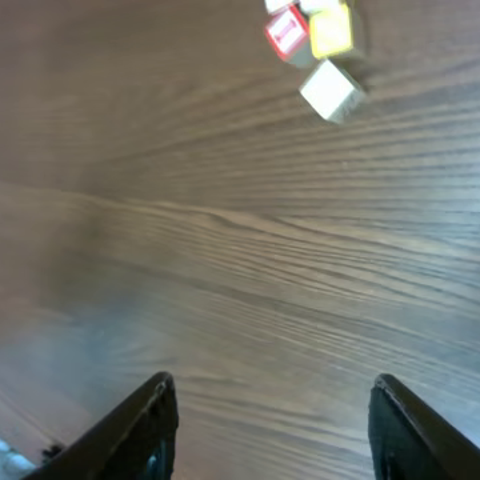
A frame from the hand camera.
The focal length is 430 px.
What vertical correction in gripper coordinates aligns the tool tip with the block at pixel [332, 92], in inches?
1.5 in up
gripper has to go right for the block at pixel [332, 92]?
yes
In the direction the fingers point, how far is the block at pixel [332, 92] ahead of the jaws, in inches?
9.8 in
